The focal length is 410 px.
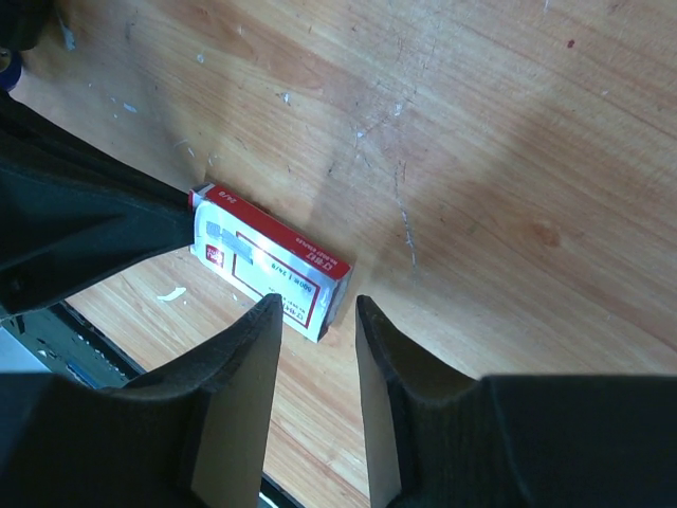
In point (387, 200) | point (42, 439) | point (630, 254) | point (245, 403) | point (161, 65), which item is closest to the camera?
point (42, 439)

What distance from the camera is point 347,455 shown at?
0.743 feet

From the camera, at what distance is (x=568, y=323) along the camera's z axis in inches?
4.99

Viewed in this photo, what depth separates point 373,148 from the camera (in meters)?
0.133

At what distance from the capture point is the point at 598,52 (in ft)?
0.306

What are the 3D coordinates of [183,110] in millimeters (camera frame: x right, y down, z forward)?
(-62, -58, 168)

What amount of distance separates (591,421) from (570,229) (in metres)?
0.096

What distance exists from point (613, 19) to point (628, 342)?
8.7cm

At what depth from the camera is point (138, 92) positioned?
177mm

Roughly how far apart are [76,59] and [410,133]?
164mm

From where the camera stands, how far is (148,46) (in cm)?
16.2

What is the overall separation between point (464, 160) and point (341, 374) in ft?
0.391

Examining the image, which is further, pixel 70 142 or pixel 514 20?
pixel 70 142

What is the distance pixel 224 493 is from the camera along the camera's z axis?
7.7 centimetres

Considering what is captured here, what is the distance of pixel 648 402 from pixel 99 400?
0.158 ft

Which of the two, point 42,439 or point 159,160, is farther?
point 159,160

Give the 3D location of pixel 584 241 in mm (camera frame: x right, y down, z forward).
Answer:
(69, -3, 114)

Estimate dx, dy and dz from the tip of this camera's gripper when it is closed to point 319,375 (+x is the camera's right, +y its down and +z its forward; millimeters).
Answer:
(-1, 42, 55)

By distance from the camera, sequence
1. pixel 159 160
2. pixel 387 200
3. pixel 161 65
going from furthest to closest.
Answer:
pixel 159 160 → pixel 161 65 → pixel 387 200

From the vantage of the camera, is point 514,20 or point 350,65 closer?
point 514,20

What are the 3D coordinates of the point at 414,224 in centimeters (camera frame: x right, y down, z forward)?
(2.6, -0.9, 13.9)

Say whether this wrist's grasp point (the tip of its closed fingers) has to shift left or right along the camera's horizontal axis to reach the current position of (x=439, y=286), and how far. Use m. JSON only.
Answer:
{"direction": "right", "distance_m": 0.043}

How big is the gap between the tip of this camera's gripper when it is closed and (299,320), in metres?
0.022

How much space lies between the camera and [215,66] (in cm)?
15.0

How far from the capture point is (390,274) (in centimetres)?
15.3

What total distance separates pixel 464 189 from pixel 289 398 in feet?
0.522

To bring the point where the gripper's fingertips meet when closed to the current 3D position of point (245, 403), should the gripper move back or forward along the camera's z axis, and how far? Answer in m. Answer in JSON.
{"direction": "back", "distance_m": 0.060}
